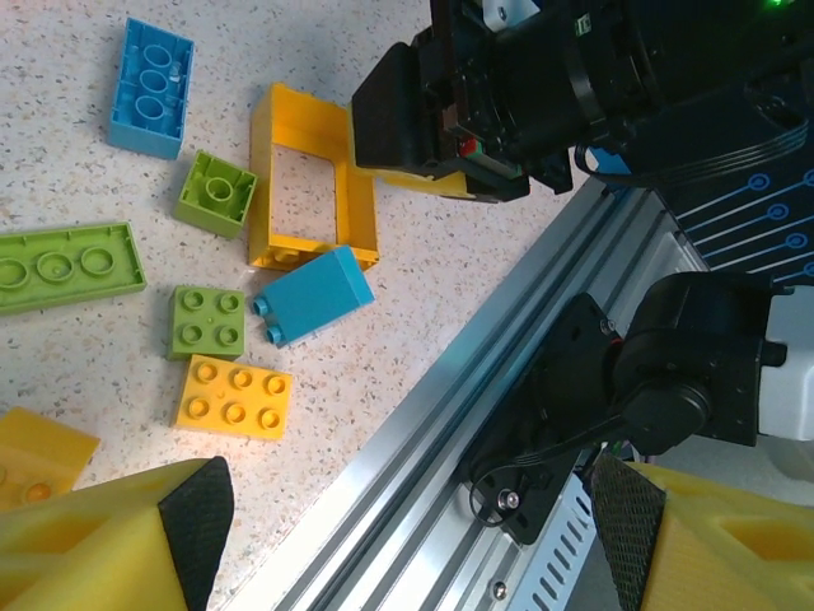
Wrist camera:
gripper aperture needed for the green square?
(A) 0.008 meters
(B) 0.016 meters
(C) 0.033 meters
Answer: C
How far apart, point to point, are the green square seen at x=209, y=320 and the yellow brick seen at x=234, y=396?
(A) 0.077 meters
(B) 0.009 meters
(C) 0.018 meters
(D) 0.037 meters
Answer: D
Camera distance of the yellow brick?
(A) 0.444 meters
(B) 0.226 meters
Answer: B
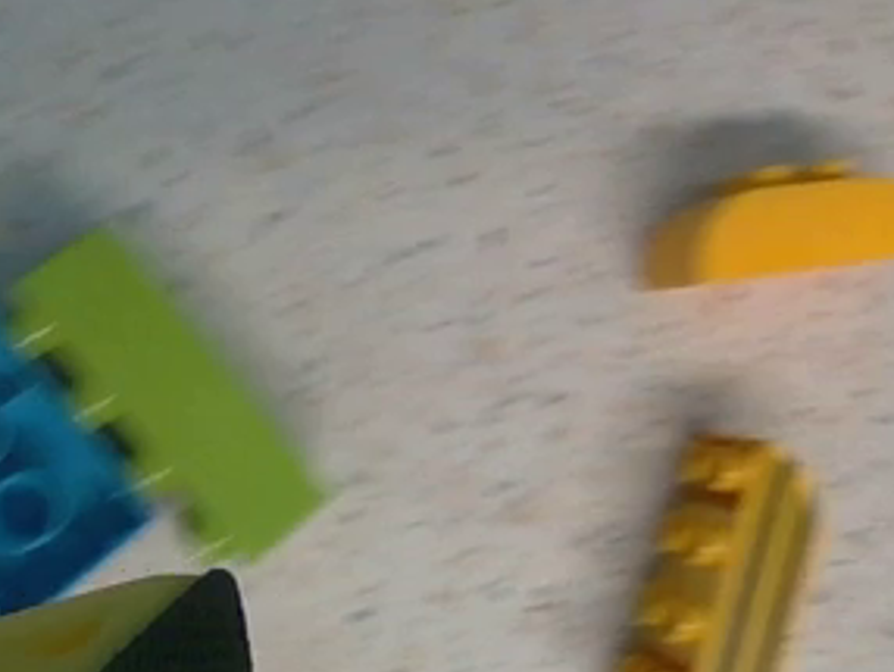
gripper aperture needed for the lime-green flat brick seen at x=164, y=386?
(A) 0.039 meters
(B) 0.023 meters
(C) 0.066 meters
Answer: B
How far apart, point to point, are the lime-green flat brick seen at x=164, y=386 and the yellow-orange arched brick seen at x=789, y=223?
(A) 0.087 meters
(B) 0.128 meters
(C) 0.189 meters
Answer: B
Camera distance of the yellow-orange arched brick seen at x=789, y=223?
(A) 0.062 meters
(B) 0.260 meters
(C) 0.162 meters
(D) 0.100 meters
Answer: B
